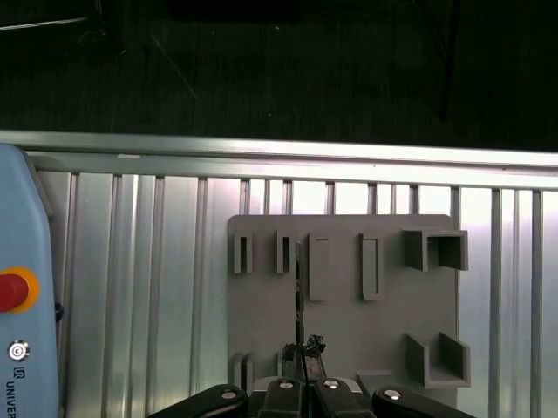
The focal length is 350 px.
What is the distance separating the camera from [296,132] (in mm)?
1096

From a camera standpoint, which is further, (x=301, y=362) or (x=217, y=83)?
(x=217, y=83)

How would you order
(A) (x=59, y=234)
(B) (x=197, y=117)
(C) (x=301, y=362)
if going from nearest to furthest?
(C) (x=301, y=362)
(A) (x=59, y=234)
(B) (x=197, y=117)

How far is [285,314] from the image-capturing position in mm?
311

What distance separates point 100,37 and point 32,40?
0.215 metres

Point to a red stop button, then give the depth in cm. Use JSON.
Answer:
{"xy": [13, 290], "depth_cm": 26.0}

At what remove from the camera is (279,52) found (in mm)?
1108

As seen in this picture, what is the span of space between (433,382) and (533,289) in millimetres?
140

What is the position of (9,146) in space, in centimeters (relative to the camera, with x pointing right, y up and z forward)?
(-22.7, 5.5, 28.6)

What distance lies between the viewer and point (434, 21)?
1040 mm

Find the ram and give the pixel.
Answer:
(299, 295)

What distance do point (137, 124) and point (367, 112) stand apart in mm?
738

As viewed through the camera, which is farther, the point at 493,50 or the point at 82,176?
the point at 493,50

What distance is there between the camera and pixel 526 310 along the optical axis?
321 millimetres

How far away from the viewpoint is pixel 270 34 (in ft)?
3.645

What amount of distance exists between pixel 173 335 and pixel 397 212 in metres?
0.235

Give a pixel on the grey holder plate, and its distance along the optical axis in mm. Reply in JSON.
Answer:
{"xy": [350, 331], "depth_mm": 311}

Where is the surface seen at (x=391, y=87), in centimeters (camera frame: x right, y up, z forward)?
(36.4, 40.4, 110.7)

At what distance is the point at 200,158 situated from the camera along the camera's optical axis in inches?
12.61

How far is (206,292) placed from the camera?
1.032 feet
